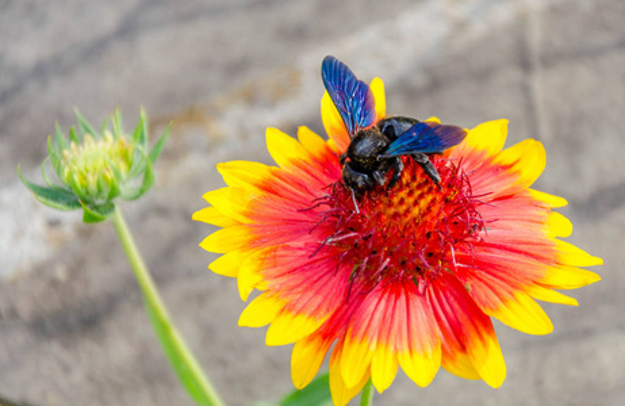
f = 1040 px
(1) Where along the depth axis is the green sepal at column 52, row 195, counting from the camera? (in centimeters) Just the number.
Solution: 19
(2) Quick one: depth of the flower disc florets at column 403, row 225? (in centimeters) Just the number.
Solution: 17
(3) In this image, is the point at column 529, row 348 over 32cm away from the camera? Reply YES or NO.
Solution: NO.
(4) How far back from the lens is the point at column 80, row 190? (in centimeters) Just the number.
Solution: 18
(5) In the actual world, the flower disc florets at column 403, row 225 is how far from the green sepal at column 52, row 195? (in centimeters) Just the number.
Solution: 6
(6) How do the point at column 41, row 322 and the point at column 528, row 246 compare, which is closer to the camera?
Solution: point at column 528, row 246
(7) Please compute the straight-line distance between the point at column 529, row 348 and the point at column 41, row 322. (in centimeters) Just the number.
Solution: 12
